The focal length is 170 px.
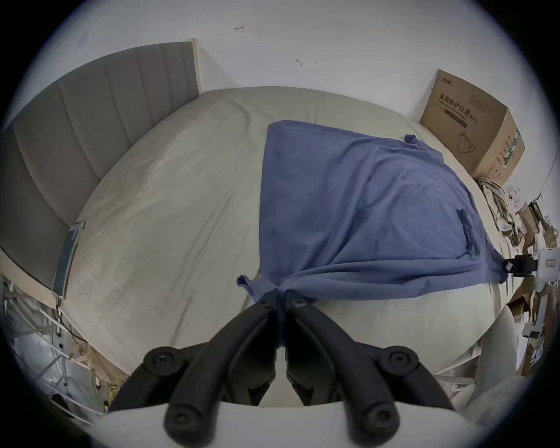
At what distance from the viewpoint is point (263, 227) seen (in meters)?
0.20

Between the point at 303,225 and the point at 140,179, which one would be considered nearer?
the point at 303,225

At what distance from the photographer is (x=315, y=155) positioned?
0.28 m

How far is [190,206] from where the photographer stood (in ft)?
0.71

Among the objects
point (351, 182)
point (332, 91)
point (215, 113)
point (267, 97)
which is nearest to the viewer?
point (351, 182)

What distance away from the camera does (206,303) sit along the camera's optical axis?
149 millimetres

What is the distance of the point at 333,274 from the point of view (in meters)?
0.16

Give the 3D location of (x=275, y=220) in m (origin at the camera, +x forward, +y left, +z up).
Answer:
(0.203, 0.006, 0.005)

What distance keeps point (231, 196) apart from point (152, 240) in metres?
0.13

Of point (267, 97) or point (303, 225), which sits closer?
point (303, 225)

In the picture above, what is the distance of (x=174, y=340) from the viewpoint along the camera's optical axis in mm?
122

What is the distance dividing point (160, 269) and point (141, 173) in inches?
9.59

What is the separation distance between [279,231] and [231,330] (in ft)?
0.45

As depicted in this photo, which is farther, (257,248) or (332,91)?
(332,91)

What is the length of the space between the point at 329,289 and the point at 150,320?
201 millimetres

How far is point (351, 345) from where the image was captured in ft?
0.17

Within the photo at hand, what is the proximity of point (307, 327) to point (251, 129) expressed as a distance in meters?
0.41

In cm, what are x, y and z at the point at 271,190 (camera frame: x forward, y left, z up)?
(23.4, 1.2, 4.9)

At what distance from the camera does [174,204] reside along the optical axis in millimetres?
219

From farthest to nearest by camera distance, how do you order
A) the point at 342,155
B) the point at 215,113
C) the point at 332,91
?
the point at 332,91 → the point at 215,113 → the point at 342,155

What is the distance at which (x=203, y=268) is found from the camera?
170 mm

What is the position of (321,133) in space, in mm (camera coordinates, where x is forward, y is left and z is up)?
(343, -97, 215)

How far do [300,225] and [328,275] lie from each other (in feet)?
0.23
